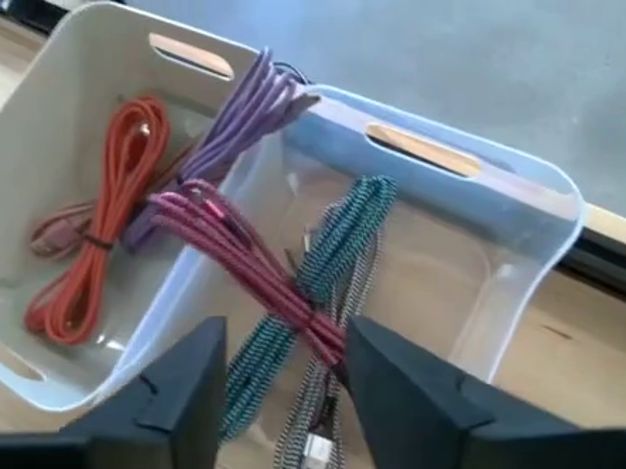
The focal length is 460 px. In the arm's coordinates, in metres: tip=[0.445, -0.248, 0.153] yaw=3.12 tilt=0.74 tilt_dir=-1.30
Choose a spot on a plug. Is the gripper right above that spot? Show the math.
Plug: at (320, 445)
Going straight down, the gripper lands at: (340, 380)
Error right in the picture ~ -0.009 m
Error up in the picture ~ -0.032 m
Picture right, in the arm's axes = (cos(yaw), sin(yaw)) = (cos(3.12), sin(3.12)) = (-1.000, 0.022)
Picture up, in the arm's axes = (-sin(yaw), cos(yaw)) = (-0.022, -1.000)
Move = error right * picture right + error up * picture up = -0.009 * (-1.000, 0.022) + (-0.032) * (-0.022, -1.000) = (0.010, 0.032) m
Target = tip + move = (0.445, -0.248) + (0.010, 0.032) = (0.455, -0.216) m
Length of the move = sqrt(0.010**2 + 0.032**2) = 0.034 m
Lined up (within 0.02 m)? 0.034 >= 0.02, so no
